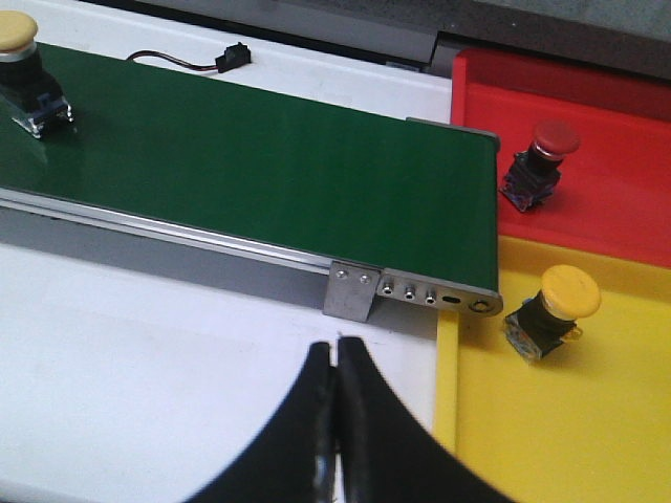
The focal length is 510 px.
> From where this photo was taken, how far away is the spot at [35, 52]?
33.4 centimeters
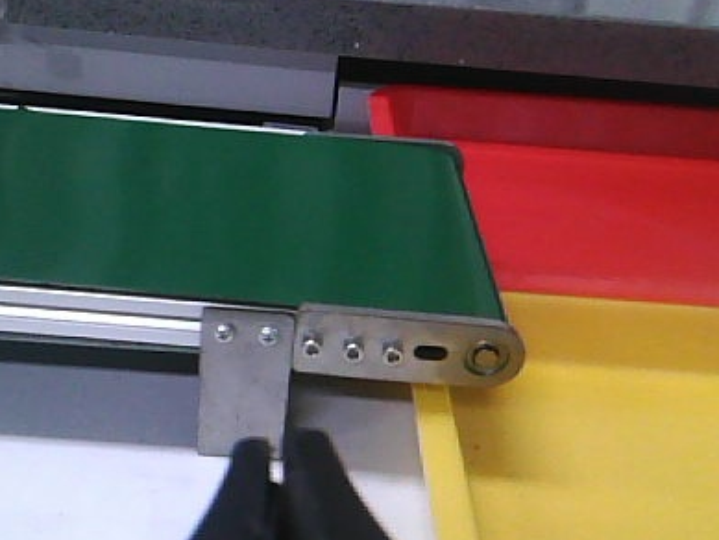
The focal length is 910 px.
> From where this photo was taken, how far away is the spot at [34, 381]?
37.4 centimeters
